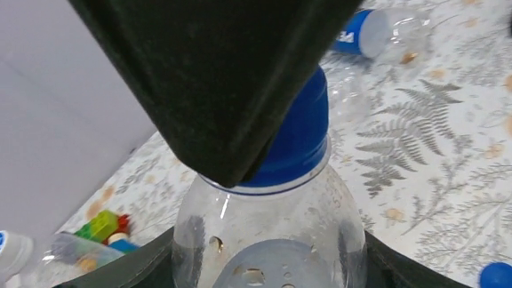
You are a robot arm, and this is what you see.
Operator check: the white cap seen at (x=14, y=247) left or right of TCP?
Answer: That's left.
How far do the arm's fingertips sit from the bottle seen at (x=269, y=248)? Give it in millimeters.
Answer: About 64 mm straight-line.
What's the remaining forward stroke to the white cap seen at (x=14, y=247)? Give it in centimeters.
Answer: About 5.4 cm along the axis.
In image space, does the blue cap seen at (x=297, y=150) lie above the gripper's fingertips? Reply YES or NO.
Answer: YES.
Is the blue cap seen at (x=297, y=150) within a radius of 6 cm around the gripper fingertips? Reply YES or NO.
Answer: NO.
